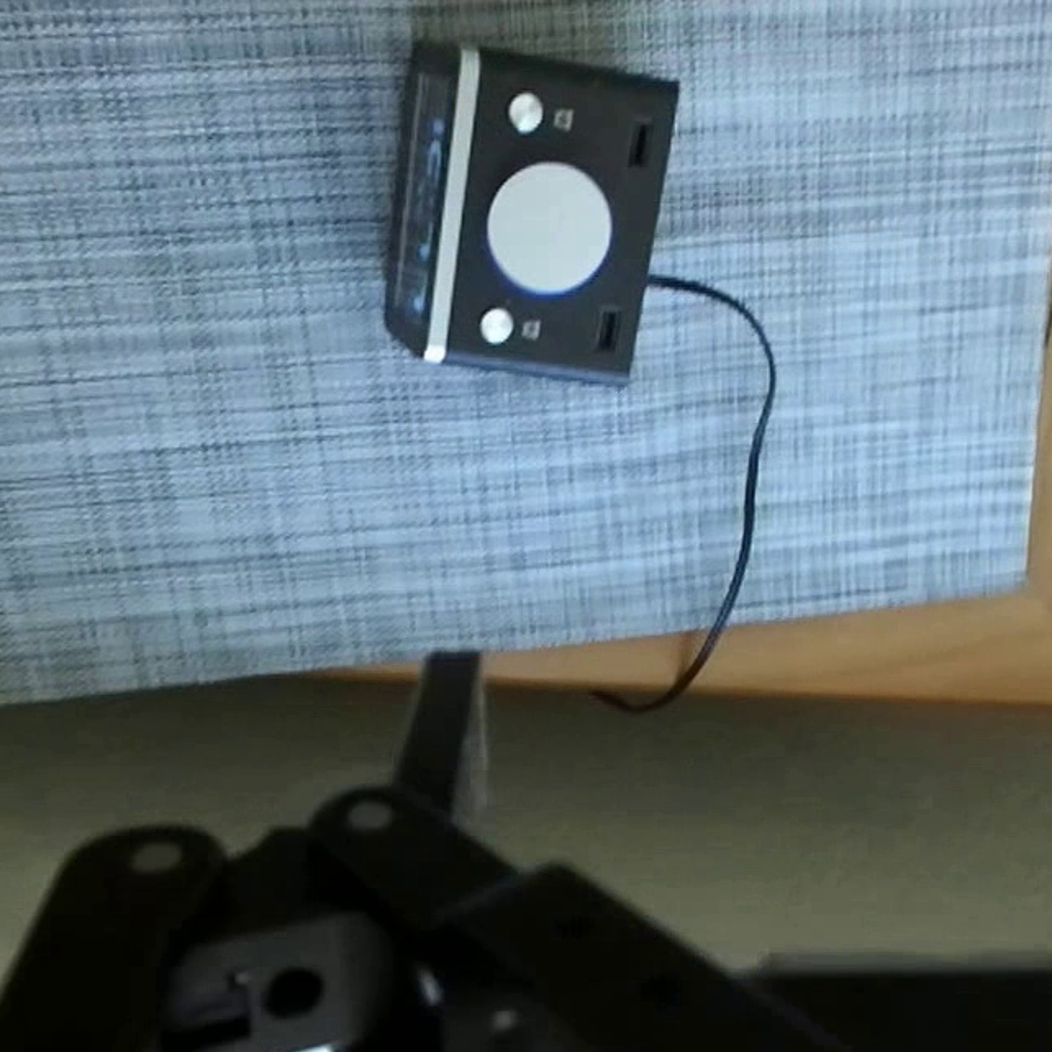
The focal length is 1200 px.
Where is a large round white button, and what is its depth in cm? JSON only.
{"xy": [551, 228], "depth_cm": 38.2}
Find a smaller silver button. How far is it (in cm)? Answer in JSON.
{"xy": [528, 110], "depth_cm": 37.1}
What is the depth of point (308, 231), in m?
0.438
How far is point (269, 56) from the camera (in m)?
0.414
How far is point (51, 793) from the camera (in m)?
0.534
